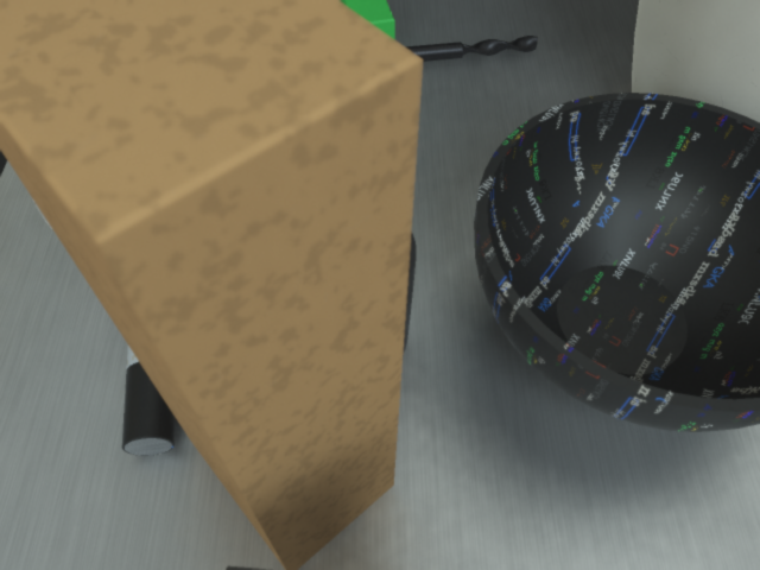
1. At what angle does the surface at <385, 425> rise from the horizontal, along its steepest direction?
90°
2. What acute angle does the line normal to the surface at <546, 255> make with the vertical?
38°
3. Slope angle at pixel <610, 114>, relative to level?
87°
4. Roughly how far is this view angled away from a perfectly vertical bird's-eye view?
34°
